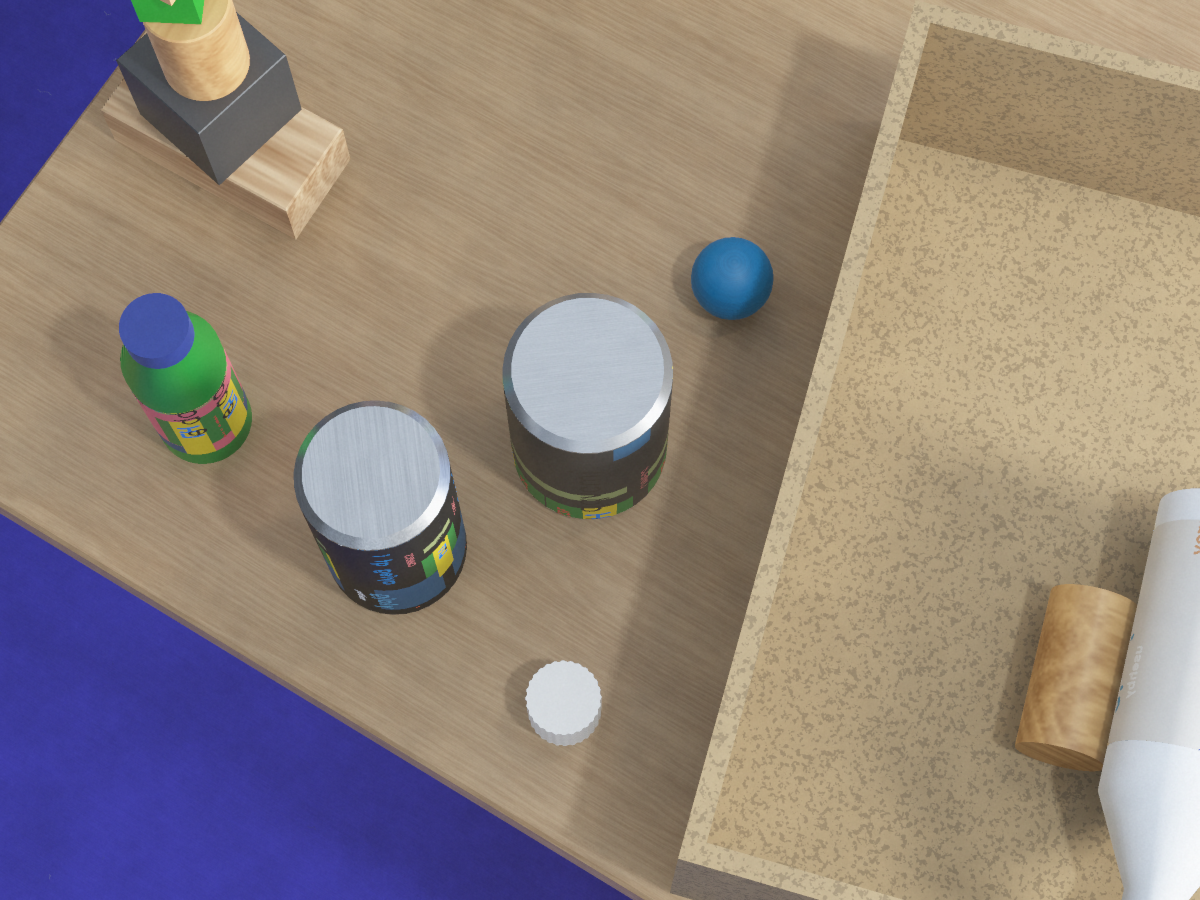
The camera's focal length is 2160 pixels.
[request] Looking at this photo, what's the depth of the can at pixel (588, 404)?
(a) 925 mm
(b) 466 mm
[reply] a
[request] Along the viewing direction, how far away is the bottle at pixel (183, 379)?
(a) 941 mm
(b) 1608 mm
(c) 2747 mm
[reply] a
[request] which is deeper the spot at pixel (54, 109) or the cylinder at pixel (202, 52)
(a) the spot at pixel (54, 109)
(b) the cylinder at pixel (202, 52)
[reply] a
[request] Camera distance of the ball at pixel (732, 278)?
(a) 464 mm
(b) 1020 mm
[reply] b
